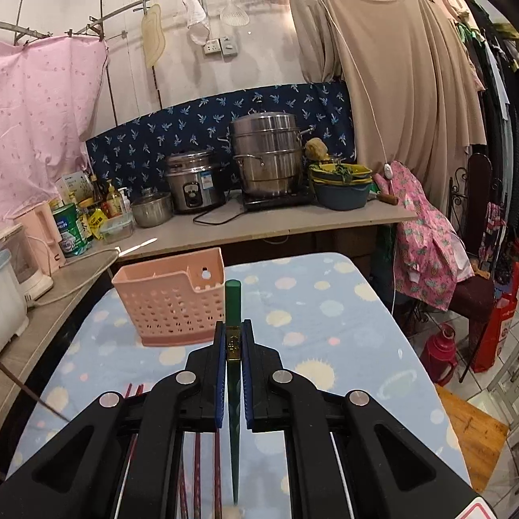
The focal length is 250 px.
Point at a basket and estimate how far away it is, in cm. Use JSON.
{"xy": [171, 298], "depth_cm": 38.8}
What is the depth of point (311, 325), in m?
0.414
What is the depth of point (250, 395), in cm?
6.8
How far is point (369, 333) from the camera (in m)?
0.364
